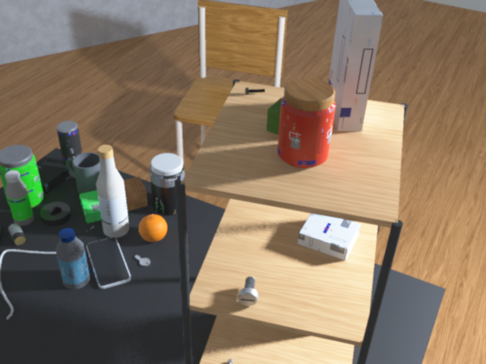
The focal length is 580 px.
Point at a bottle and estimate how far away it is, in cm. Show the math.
Location: (72, 260)
Edges: (58, 261), (85, 255)
Span in the image = sqrt((85 - 58)**2 + (261 - 255)**2) = 28 px
True span ~ 5.3 cm
Depth = focal length * true span / span in the image = 580 * 5.3 / 28 = 109.8 cm
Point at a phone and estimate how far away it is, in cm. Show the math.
Location: (108, 262)
Edges: (93, 267), (123, 257)
Span in the image = sqrt((123 - 93)**2 + (267 - 257)**2) = 32 px
True span ~ 6.8 cm
Depth = focal length * true span / span in the image = 580 * 6.8 / 32 = 123.2 cm
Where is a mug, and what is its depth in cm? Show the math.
Location: (85, 174)
Edges: (81, 154), (90, 191)
Span in the image = sqrt((90 - 81)**2 + (191 - 154)**2) = 38 px
True span ~ 9.7 cm
Depth = focal length * true span / span in the image = 580 * 9.7 / 38 = 148.1 cm
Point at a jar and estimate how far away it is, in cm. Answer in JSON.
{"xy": [25, 169], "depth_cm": 136.4}
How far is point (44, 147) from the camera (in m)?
3.209
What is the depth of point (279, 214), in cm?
107.2
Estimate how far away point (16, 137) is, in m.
3.277
